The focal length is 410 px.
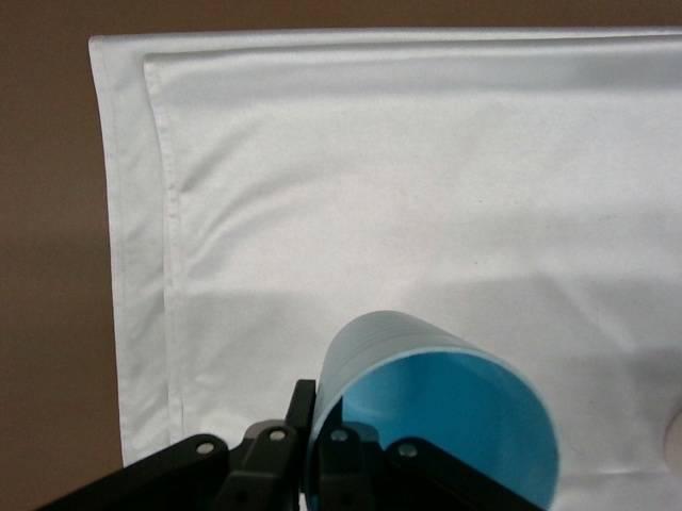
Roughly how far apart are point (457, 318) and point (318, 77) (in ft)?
0.71

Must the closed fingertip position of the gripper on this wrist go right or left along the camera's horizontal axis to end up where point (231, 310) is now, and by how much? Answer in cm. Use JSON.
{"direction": "left", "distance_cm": 7.9}

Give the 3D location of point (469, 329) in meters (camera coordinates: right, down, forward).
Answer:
(0.100, 0.055, 0.328)

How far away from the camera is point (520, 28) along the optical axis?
1.002 feet

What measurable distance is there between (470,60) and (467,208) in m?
0.11

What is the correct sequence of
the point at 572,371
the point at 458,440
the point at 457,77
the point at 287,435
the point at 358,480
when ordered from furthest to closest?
the point at 572,371 > the point at 457,77 > the point at 458,440 > the point at 287,435 > the point at 358,480

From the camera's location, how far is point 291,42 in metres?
0.31

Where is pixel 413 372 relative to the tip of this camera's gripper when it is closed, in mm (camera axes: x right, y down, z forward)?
(45, -6, 43)

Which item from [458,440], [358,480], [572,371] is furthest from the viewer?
[572,371]

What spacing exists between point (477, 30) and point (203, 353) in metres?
0.33

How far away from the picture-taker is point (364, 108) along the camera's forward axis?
31.1 cm

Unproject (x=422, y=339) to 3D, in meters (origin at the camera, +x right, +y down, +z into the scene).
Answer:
(0.026, 0.026, 0.138)

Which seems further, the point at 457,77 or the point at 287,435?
the point at 457,77

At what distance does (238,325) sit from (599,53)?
345mm

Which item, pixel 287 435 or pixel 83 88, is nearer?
pixel 287 435

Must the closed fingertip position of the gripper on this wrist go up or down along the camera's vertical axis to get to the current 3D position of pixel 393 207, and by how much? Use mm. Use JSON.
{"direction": "up", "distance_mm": 103}

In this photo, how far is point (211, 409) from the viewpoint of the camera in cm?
33.6

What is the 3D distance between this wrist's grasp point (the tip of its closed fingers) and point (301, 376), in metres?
0.17

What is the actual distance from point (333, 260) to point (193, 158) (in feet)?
0.44

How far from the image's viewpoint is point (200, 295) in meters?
0.33

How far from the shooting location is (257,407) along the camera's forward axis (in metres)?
0.34

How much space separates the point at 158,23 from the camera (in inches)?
12.12

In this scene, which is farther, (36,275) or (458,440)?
(36,275)

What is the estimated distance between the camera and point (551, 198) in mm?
318

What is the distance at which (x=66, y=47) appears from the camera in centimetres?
31.0

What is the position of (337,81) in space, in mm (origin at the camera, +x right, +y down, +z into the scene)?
(-5, -134, 309)

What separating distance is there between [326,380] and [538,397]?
7.3cm
